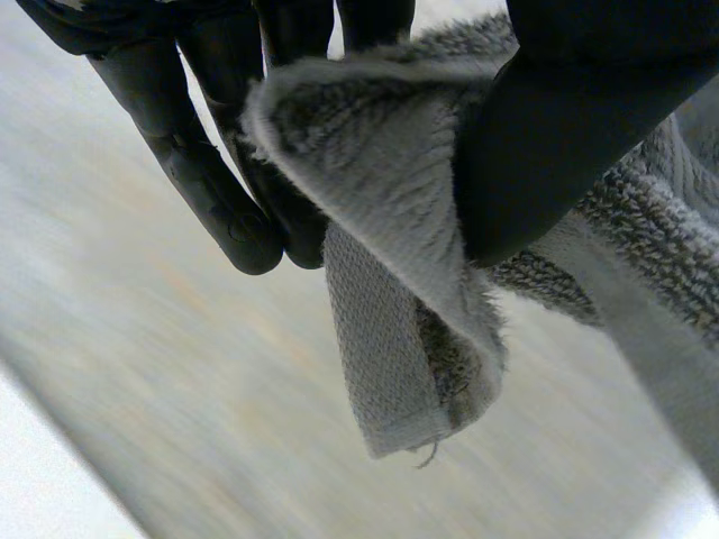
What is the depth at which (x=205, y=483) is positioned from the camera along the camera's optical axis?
1.668 ft

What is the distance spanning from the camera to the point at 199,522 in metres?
0.502

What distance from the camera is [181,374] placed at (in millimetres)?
522

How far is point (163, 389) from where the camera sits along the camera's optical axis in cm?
52.1

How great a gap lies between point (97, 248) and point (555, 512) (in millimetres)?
633

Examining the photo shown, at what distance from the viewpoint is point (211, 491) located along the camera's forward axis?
0.507 meters

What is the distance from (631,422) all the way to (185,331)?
0.541 metres

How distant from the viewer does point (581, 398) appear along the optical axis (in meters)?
0.519

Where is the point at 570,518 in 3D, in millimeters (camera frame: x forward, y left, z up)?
(505, -242, -283)

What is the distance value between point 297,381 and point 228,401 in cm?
8.4

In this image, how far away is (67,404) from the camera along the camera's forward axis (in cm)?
52.3

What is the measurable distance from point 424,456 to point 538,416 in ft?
0.470

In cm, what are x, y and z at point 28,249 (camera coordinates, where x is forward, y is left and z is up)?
(54.5, 41.4, 2.9)

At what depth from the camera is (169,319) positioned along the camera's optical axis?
53.0 cm
